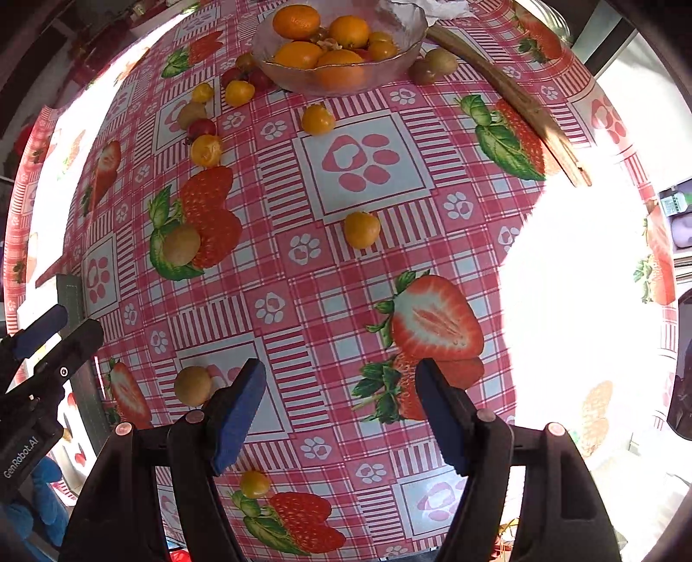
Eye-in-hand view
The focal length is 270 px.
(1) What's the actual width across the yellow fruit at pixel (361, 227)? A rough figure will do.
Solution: 2 cm
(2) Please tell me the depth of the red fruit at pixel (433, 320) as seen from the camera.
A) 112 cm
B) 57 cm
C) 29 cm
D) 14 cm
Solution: D)
